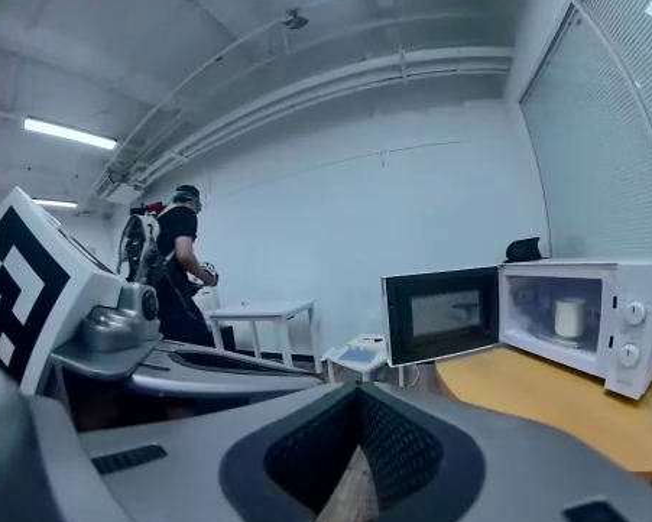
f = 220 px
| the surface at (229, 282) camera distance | 2.90 meters |
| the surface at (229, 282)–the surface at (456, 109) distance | 3.45 meters |
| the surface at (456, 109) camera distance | 1.85 meters |
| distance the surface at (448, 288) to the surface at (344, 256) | 1.75 meters |
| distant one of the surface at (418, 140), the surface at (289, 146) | the surface at (289, 146) |
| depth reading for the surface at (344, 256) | 2.28 meters |
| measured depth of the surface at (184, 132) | 2.96 meters |
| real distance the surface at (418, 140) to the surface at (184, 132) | 3.38 meters |
